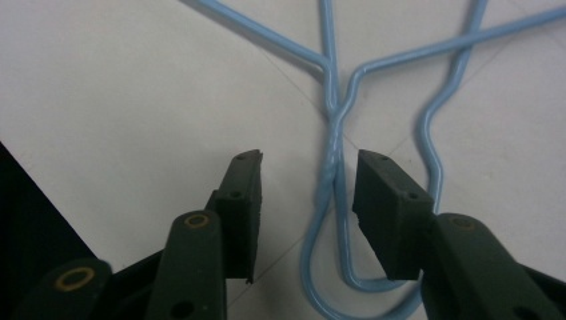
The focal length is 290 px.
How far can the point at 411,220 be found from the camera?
0.071 m

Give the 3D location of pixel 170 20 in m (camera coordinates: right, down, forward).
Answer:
(-0.049, -0.061, 0.125)

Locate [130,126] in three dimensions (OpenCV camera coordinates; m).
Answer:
(-0.064, -0.015, 0.122)

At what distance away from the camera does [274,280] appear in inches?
4.52

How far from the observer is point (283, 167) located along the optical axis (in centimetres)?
11.8

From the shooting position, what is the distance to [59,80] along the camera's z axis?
0.409ft

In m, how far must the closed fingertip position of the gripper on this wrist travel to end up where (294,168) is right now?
0.008

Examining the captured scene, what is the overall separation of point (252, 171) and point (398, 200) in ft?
0.132

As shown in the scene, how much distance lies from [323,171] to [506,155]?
0.073 meters

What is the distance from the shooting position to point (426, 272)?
0.070 m

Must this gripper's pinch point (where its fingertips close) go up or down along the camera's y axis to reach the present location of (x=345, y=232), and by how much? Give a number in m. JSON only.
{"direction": "down", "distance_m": 0.020}

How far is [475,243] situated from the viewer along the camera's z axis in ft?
0.203

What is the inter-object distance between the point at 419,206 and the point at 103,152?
12.1 centimetres

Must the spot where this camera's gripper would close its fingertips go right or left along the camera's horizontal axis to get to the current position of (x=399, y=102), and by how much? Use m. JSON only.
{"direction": "right", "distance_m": 0.039}

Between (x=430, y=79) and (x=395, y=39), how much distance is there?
0.072 ft

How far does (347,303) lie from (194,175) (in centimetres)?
8.0

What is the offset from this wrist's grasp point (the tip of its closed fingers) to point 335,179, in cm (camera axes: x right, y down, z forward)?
(1.3, -0.1, 0.4)

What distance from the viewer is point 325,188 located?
116mm

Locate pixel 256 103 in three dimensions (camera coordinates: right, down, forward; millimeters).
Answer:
(-10, -24, 120)

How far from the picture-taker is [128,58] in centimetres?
12.5

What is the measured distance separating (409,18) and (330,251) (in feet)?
0.335

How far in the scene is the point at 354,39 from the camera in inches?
4.76
